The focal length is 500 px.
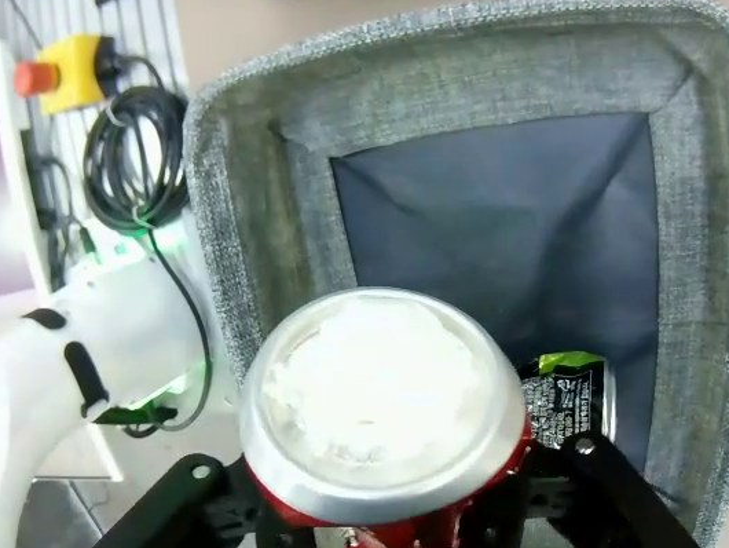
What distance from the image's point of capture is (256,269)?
0.225 metres

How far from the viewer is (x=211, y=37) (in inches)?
10.49

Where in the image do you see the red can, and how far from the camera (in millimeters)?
(387, 419), 91 millimeters

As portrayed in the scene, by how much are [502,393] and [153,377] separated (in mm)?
432

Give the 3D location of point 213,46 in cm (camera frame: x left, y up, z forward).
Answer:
(9.0, 13.6, 26.8)

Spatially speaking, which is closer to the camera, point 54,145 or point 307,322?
point 307,322

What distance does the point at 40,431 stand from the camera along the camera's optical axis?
12.63 inches

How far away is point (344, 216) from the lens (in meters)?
0.266

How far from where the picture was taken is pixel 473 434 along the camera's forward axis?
88 millimetres

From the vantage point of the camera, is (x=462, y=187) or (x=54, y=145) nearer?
(x=462, y=187)

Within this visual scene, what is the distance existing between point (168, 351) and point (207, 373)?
0.063m

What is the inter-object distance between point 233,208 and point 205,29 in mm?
138

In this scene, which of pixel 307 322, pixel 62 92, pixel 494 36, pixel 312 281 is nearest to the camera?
pixel 307 322

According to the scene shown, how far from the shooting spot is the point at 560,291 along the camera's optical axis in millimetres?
238

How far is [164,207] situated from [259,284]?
266 mm

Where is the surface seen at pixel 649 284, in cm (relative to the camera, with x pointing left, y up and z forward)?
(-14.1, -0.6, 21.9)

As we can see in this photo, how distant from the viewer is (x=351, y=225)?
26.7 cm

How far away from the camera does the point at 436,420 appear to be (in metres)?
0.090
